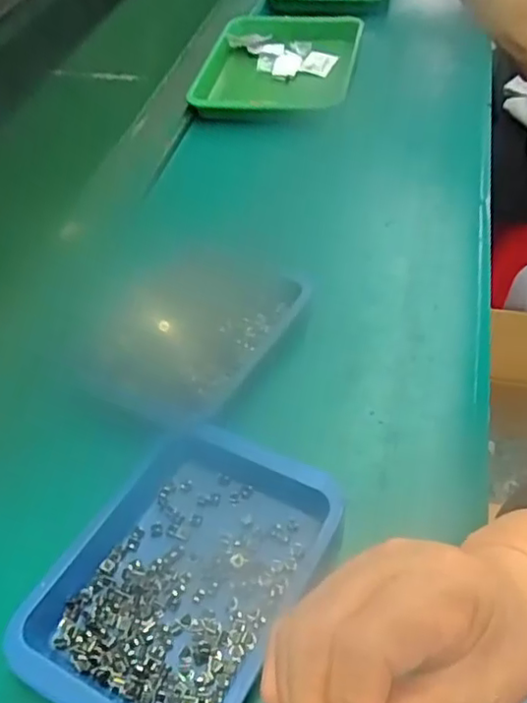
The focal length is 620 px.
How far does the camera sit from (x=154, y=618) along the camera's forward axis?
0.304 m

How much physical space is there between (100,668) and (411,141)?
535mm

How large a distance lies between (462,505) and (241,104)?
466 millimetres

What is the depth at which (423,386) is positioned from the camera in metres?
0.398

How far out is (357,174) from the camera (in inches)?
22.31

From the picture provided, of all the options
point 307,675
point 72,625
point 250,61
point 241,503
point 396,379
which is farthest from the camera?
point 250,61

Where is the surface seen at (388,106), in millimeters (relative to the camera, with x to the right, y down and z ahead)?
(132, -255, 656)

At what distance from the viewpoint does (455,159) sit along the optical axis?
584 millimetres

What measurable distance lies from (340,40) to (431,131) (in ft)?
0.680

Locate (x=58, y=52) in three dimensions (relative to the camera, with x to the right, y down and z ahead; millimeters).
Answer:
(-322, -471, 1031)

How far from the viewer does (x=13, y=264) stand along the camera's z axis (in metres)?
0.914

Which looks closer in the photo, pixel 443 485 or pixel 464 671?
pixel 464 671

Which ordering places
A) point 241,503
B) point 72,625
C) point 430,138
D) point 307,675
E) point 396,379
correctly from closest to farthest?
point 307,675 → point 72,625 → point 241,503 → point 396,379 → point 430,138

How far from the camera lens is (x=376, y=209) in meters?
0.534

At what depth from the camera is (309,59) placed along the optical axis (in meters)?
0.728

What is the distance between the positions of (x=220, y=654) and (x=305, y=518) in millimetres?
84

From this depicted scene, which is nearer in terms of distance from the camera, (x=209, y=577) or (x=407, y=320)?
(x=209, y=577)

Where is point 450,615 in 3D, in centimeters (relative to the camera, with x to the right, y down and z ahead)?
(5.7, 8.1, 18.0)

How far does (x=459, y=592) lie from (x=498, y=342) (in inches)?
36.98

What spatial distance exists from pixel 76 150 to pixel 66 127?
0.031 meters

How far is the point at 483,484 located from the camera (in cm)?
34.8

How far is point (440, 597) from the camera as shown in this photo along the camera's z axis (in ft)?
0.596

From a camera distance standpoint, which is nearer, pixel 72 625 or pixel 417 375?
pixel 72 625
